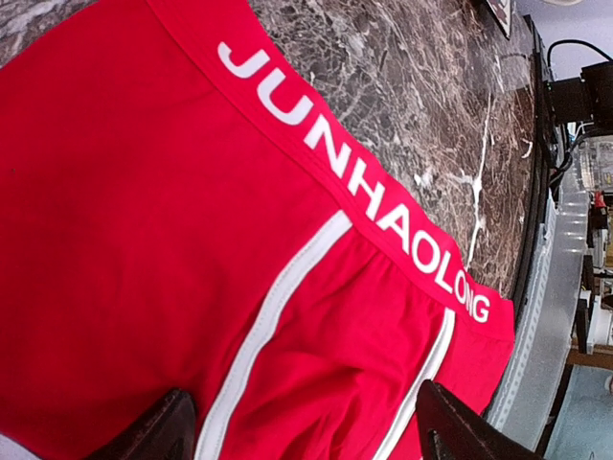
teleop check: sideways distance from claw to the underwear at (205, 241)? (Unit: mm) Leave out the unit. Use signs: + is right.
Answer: -30
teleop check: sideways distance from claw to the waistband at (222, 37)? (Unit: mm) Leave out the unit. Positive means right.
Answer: -28
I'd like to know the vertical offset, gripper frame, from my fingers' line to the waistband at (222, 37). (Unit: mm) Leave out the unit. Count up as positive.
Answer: 108
